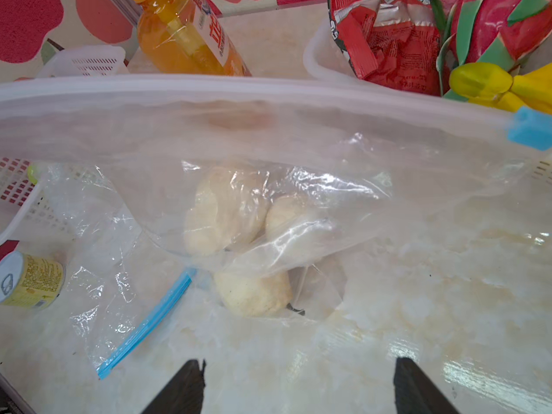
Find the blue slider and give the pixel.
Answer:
[535,131]

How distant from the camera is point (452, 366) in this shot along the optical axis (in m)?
0.242

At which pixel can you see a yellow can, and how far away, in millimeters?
(24, 278), 465 millimeters

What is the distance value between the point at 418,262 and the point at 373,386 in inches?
4.62

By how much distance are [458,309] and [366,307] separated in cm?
8.2

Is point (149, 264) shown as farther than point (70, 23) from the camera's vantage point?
No

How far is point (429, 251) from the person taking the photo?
0.285 metres

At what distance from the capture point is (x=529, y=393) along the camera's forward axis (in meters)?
0.215

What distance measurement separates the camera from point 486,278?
25.5 cm

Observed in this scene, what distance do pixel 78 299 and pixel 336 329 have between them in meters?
0.412

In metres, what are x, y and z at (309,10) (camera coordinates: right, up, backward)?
(0.062, 0.325, -0.521)

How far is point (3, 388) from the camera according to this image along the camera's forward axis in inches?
18.65

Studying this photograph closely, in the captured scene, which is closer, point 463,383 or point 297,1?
point 463,383

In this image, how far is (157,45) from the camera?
0.306m

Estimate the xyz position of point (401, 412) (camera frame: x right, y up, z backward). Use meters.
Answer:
(0.040, -0.061, -0.091)

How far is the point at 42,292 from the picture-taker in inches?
19.07

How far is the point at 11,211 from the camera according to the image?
2.017 feet

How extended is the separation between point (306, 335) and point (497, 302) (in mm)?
179

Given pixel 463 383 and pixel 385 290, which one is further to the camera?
pixel 385 290
